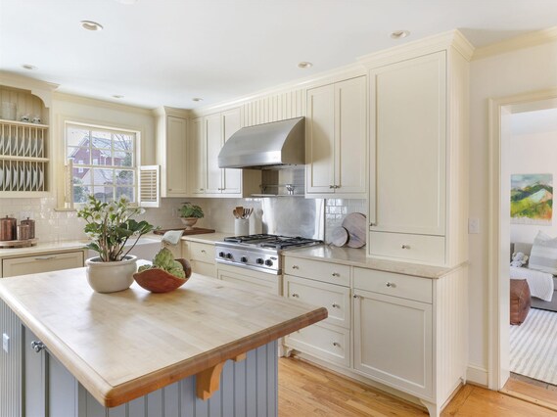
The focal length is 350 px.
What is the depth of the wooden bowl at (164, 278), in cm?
163.1
